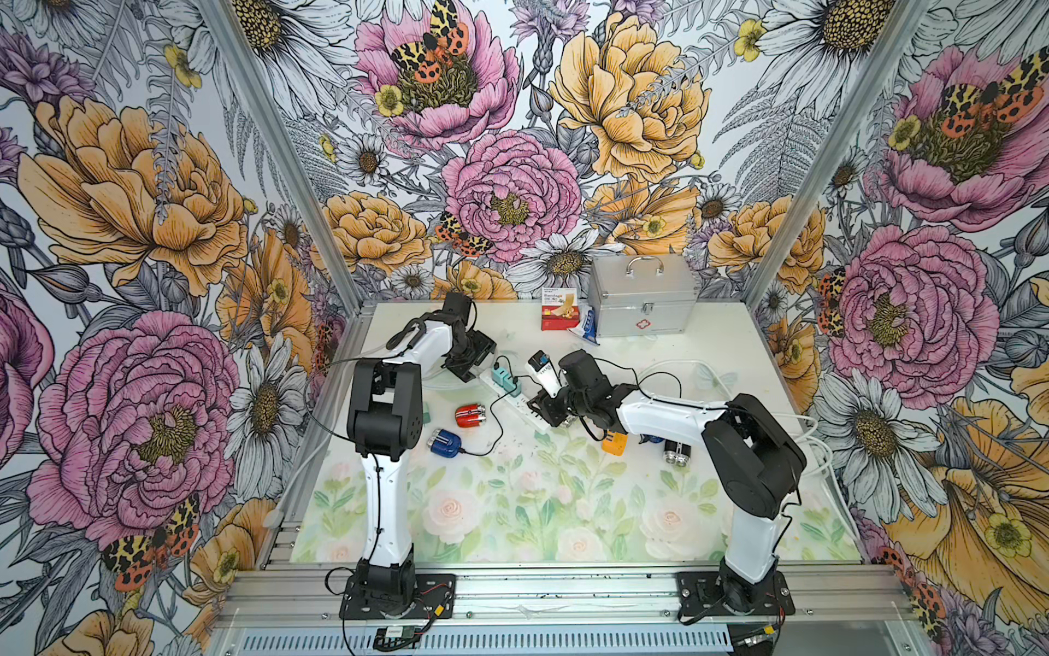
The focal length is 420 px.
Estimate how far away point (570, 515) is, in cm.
85.1
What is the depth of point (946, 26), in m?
0.675
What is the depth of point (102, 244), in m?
0.541
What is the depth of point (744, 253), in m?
1.152
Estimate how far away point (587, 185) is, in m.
0.991
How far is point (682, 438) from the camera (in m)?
0.591
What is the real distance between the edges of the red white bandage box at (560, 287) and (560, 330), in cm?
14.7
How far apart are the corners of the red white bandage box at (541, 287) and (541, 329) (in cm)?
14.0
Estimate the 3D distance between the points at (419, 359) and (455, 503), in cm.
37.5
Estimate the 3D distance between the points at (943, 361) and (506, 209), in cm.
90.8
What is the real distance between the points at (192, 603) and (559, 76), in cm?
114.2
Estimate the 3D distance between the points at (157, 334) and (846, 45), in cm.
127.9
